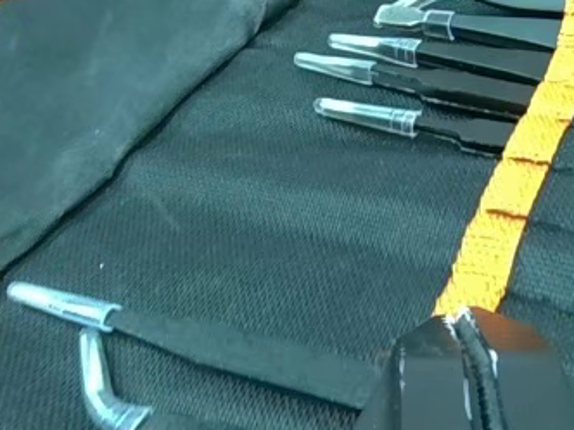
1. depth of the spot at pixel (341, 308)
About 12 centimeters
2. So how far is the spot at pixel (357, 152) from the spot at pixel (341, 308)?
About 4 centimeters
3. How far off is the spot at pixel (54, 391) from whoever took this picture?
About 12 centimeters
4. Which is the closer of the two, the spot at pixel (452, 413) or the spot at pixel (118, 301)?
The spot at pixel (452, 413)
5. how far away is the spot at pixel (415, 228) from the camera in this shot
About 13 centimeters
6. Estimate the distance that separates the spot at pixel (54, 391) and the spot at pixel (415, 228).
About 7 centimeters
